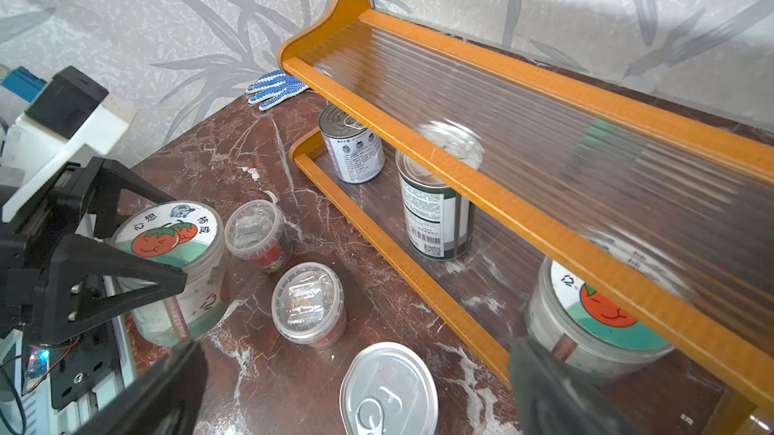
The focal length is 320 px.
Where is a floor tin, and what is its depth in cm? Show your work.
Position in the image: (389, 391)
Edge pixels: (339, 397), (437, 397)
Apparent size = 437 - 339 = 98 px
Physical size ~ 7.6 cm
Depth = focal length * physical size / apparent size = 320 * 7.6 / 98 = 24.8 cm
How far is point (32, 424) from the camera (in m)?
0.354
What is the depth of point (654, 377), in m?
0.267
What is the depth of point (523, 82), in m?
0.290
